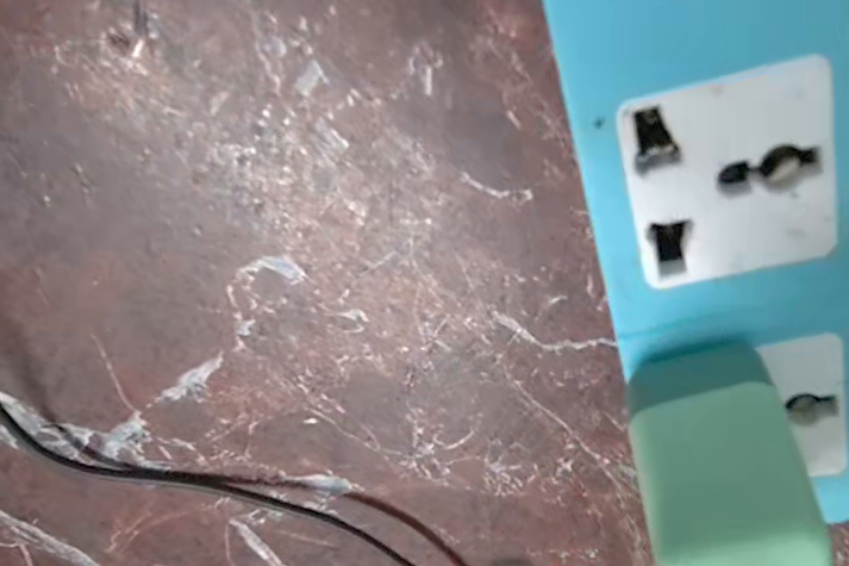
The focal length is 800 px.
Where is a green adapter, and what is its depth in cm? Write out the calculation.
Location: (741, 539)
Endpoints: (653, 548), (819, 509)
Span in pixels = √((819 − 653)² + (548 − 509)²) = 171 px
Actual span ≈ 2.5 cm
Distance from the camera = focal length × actual span ÷ span in pixels = 800 × 2.5 ÷ 171 = 11.7 cm
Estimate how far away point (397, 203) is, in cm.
17.6
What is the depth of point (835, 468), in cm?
16.9
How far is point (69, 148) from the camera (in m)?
0.17
